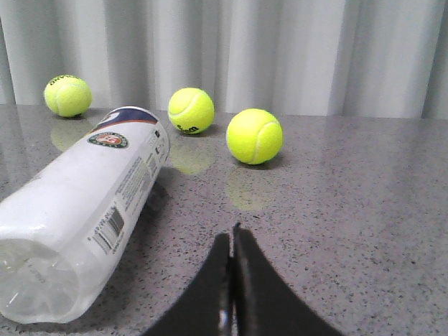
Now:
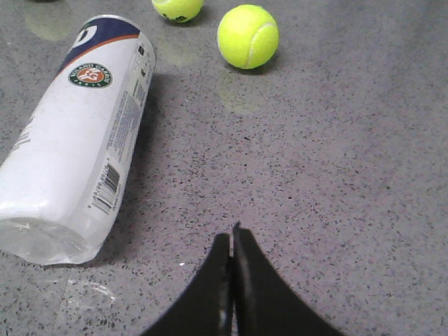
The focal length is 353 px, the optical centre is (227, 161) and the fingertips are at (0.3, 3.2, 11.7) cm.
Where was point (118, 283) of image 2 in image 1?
out of view
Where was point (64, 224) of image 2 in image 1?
[59, 250]
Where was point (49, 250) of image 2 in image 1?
[32, 301]
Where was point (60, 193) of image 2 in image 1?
[61, 218]
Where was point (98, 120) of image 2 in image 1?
[110, 170]
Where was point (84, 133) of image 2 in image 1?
[95, 176]
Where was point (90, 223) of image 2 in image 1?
[87, 257]
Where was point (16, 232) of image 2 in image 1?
[2, 271]
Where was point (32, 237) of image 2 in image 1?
[17, 279]
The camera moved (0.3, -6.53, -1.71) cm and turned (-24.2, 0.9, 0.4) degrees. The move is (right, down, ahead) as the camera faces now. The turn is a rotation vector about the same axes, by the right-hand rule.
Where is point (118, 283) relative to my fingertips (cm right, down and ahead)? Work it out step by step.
Same point in image 1: out of view, so can't triangulate
Estimated depth ≈ 23.5 cm
Right of the camera = (x − centre x) × depth / focal length = (118 − 227) × 23.5 / 353 = -7.3 cm
Down from the camera = (y − centre y) × depth / focal length = (283 − 161) × 23.5 / 353 = 8.1 cm
Offset = (right, down, depth) − fingertips = (-7.3, 8.1, 23.5) − (0.3, 3.2, 11.7) = (-7.6, 4.9, 11.8) cm
Between the fingers? no
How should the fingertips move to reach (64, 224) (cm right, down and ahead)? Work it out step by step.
Same point in image 1: (59, 250)
Lens distortion: small
With the camera's turn undone = (59, 250) rotated by (24.2, -0.9, -0.4) degrees = (55, 100)
Disparity in y = 100 − 224 = -124 px
Pixels from centre = 100 − 161 = -61 px
Depth = (focal length × move down − pixels from centre × move ahead) / disparity = (353 × (-6.53) − (-61) × (-1.71)) / (-124) = (-2305.09 − 104.31) / (-124) = -2409.4 / (-124) = 19.4 cm
Right of the camera = (x − centre x) × depth / focal length = (64 − 227) × 19.4 / 353 = -9.0 cm
Down from the camera = (y − centre y) × depth / focal length = (224 − 161) × 19.4 / 353 = 3.5 cm
Offset = (right, down, depth) − fingertips = (-9.0, 3.5, 19.4) − (0.3, 3.2, 11.7) = (-9.3, 0.3, 7.7) cm
Between the fingers? no
